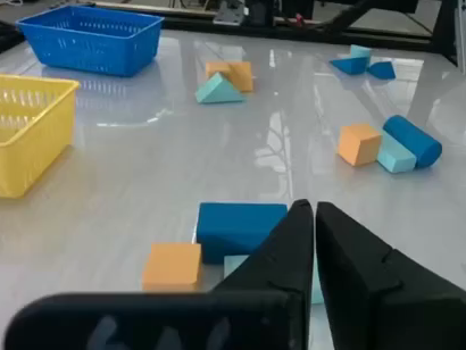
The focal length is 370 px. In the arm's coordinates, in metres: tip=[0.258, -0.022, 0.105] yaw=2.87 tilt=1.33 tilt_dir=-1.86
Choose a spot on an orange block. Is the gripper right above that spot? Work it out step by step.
Orange block: pixel (360, 138)
Where the gripper would land: below the picture
Offset right in the picture ≈ 0.095 m
Offset up in the picture ≈ 0.290 m
Picture right, in the arm's axes = (cos(yaw), sin(yaw)) = (cos(2.87), sin(2.87)) = (-0.963, 0.268)
Picture up, in the arm's axes = (-sin(yaw), cos(yaw)) = (-0.268, -0.963)
Move = offset right × picture right + offset up × picture up = 0.095 × (-0.963, 0.268) + 0.290 × (-0.268, -0.963) = (-0.169, -0.254) m
Target = tip + move = (0.258, -0.022) + (-0.169, -0.254) = (0.089, -0.276) m
Distance to move = √((-0.169)² + (-0.254)²) = 0.305 m
Lined up (within 0.02 m)? 0.305 ≥ 0.02, so no
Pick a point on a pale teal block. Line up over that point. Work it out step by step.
Pale teal block: pixel (396, 158)
Where the gripper would land: below the picture
Offset right in the picture ≈ 0.140 m
Offset up in the picture ≈ 0.281 m
Picture right, in the arm's axes = (cos(yaw), sin(yaw)) = (cos(2.87), sin(2.87)) = (-0.963, 0.268)
Picture up, in the arm's axes = (-sin(yaw), cos(yaw)) = (-0.268, -0.963)
Move = offset right × picture right + offset up × picture up = 0.140 × (-0.963, 0.268) + 0.281 × (-0.268, -0.963) = (-0.210, -0.233) m
Target = tip + move = (0.258, -0.022) + (-0.210, -0.233) = (0.048, -0.255) m
Distance to move = √((-0.210)² + (-0.233)²) = 0.314 m
Already lined up (within 0.02 m)? 0.314 ≥ 0.02, so no
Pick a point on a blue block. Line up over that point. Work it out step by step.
Blue block: pixel (236, 224)
Where the gripper would land: below the picture
Offset right in the picture ≈ -0.033 m
Offset up in the picture ≈ 0.127 m
Picture right, in the arm's axes = (cos(yaw), sin(yaw)) = (cos(2.87), sin(2.87)) = (-0.963, 0.268)
Picture up, in the arm's axes = (-sin(yaw), cos(yaw)) = (-0.268, -0.963)
Move = offset right × picture right + offset up × picture up = -0.033 × (-0.963, 0.268) + 0.127 × (-0.268, -0.963) = (-0.002, -0.131) m
Target = tip + move = (0.258, -0.022) + (-0.002, -0.131) = (0.256, -0.153) m
Distance to move = √((-0.002)² + (-0.131)²) = 0.131 m
Already lined up (within 0.02 m)? 0.131 ≥ 0.02, so no
